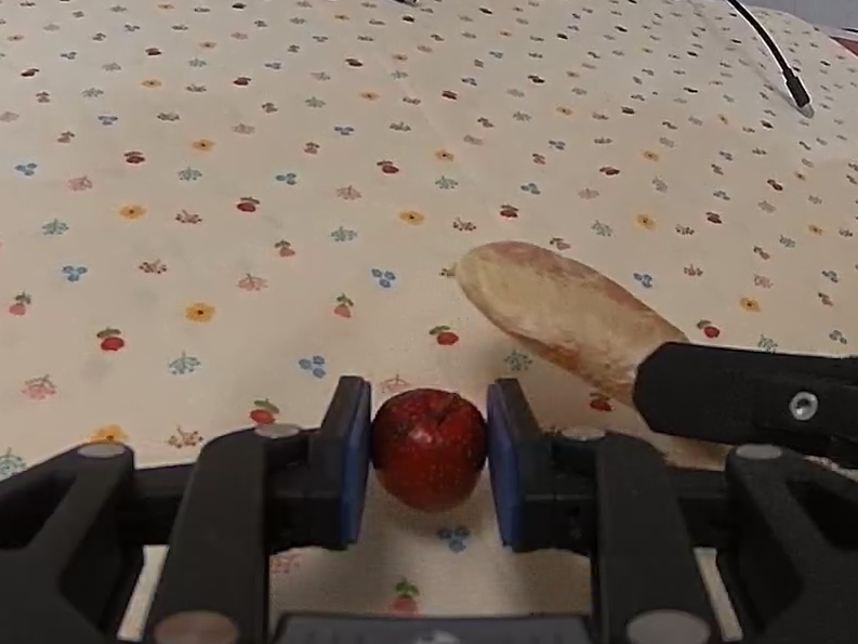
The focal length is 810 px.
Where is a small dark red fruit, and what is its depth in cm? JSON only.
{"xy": [427, 433], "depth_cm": 13.1}
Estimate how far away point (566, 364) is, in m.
0.171
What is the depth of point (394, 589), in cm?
15.3
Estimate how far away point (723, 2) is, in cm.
59.5
